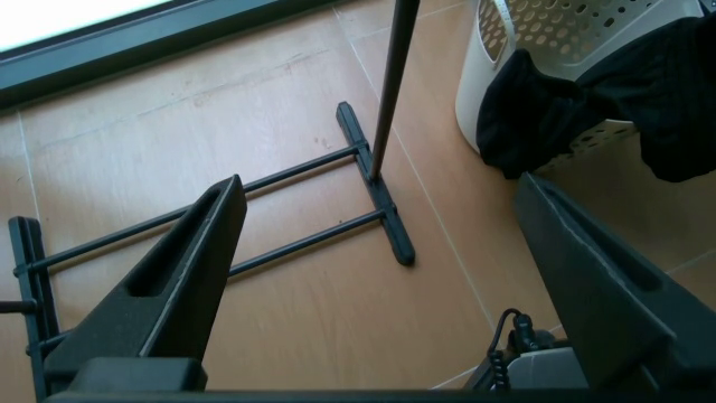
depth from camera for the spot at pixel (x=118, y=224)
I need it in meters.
0.817 m
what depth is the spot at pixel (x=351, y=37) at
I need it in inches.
38.5 in
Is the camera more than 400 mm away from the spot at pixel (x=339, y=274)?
yes
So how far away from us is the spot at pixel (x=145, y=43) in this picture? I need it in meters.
0.912 m
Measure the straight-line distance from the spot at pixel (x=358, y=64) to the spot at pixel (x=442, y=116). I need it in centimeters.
26.0 cm
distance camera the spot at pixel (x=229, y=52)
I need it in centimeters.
96.1 cm
